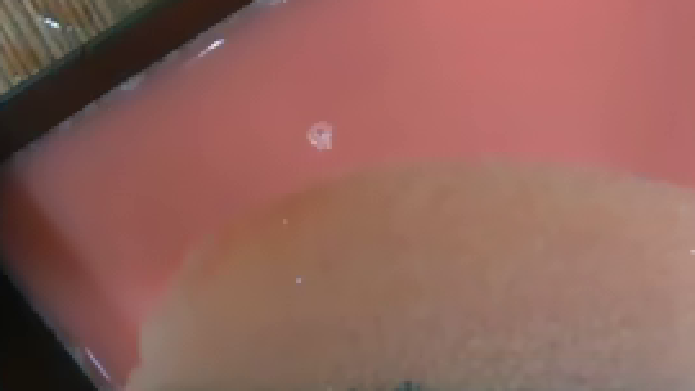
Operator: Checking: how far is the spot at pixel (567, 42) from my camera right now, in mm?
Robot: around 230 mm
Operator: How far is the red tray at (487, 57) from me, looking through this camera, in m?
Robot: around 0.23 m
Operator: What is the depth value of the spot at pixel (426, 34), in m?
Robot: around 0.23 m
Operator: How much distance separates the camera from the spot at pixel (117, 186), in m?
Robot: around 0.23 m
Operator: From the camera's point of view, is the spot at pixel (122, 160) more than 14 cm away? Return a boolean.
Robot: true
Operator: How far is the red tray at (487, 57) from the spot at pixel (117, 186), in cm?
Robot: around 11 cm
